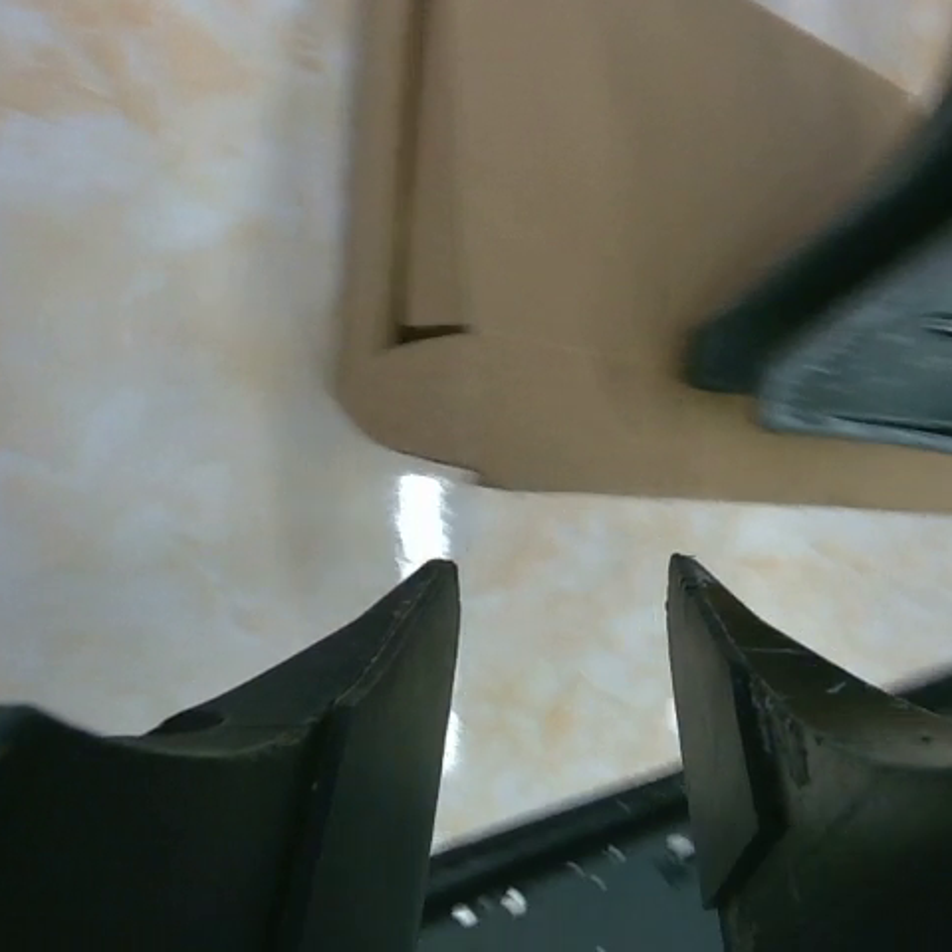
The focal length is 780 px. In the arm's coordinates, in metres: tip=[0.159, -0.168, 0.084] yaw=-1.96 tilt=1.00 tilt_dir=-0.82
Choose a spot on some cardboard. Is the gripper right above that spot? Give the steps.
Cardboard: pixel (490, 338)
Going straight down, the gripper lands at: (409, 546)
Offset right in the image ≈ -0.006 m, ignoring height (the point only appears right of the landing spot because of the viewpoint)
Offset up in the image ≈ 0.047 m
Image right, in the arm's axes = (cos(yaw), sin(yaw)) = (cos(-1.96), sin(-1.96)) = (-0.379, -0.925)
Image up, in the arm's axes = (-sin(yaw), cos(yaw)) = (0.925, -0.379)
Move = offset right × image right + offset up × image up = -0.006 × (-0.379, -0.925) + 0.047 × (0.925, -0.379) = (0.046, -0.012) m
New position = tip + move = (0.159, -0.168) + (0.046, -0.012) = (0.205, -0.180) m
Length of the move = √(0.046² + (-0.012)²) = 0.048 m
Lined up (within 0.02 m)? 0.048 ≥ 0.02, so no
